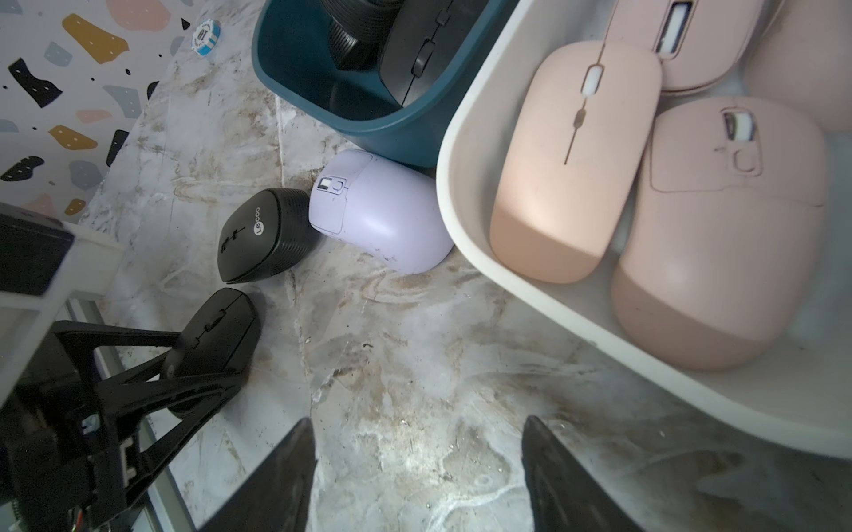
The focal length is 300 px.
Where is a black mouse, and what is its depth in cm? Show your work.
Location: (267, 237)
Edge pixels: (254, 196), (274, 274)
Size in pixels = √((274 − 254)² + (274 − 196)²) = 81 px
True size ≈ 5.6 cm
Distance from the camera = focal length × true size / size in pixels = 300 × 5.6 / 81 = 20.7 cm
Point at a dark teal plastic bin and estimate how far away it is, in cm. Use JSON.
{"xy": [347, 100], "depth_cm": 23.9}
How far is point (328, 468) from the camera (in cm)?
18.9
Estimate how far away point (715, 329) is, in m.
0.11
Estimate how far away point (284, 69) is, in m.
0.21
